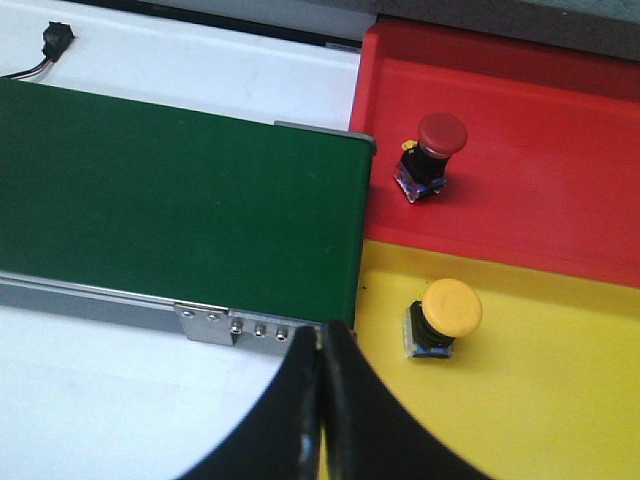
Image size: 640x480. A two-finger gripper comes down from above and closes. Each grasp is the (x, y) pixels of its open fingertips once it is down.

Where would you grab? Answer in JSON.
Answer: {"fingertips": [[405, 290], [476, 353]]}

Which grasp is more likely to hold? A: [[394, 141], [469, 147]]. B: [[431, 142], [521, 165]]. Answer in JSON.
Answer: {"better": "A", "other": "finger_hits_object"}

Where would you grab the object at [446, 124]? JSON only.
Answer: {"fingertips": [[398, 139], [468, 167]]}

